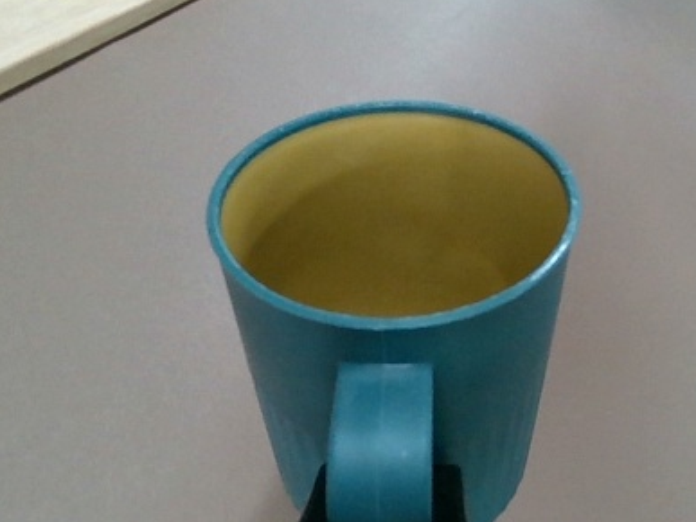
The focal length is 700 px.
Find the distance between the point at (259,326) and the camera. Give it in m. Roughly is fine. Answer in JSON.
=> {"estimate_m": 0.14}
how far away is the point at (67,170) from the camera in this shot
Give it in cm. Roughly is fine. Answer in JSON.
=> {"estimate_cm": 36}
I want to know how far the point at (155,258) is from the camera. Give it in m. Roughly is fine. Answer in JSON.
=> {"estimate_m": 0.34}
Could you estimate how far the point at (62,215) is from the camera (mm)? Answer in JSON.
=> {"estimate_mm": 343}
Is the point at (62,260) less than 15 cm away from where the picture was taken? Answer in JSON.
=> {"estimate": false}
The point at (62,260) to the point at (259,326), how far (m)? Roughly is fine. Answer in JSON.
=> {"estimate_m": 0.22}
